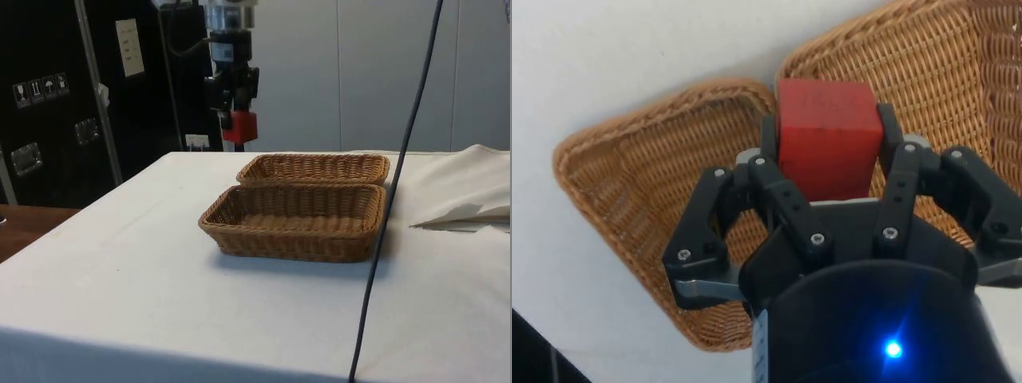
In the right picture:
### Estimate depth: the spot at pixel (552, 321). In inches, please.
24.3 inches.

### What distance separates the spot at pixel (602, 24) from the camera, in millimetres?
393 millimetres.

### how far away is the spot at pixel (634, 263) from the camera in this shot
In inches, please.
18.4 inches.

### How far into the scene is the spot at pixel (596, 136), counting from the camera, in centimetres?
38.3 centimetres.

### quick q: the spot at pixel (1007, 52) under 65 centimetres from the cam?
Yep.

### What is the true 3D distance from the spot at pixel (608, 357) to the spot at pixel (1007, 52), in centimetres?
59.0 centimetres.

